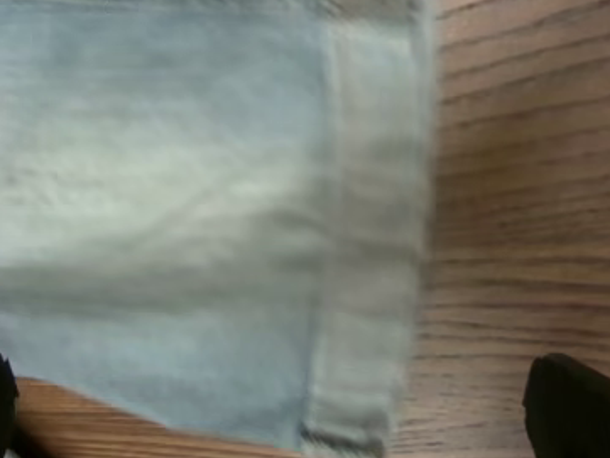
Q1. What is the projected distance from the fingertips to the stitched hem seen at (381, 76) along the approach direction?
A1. 13.1 cm from the fingertips.

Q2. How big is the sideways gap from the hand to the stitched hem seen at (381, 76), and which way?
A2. Just about 4.1 cm right.

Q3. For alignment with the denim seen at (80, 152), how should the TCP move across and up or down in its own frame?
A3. Aligning the claw with the denim seen at (80, 152) in the gripper's frame takes 8.8 cm left and 2.2 cm down.

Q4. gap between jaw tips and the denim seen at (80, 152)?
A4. The fingertips are 18.8 cm from the denim seen at (80, 152).

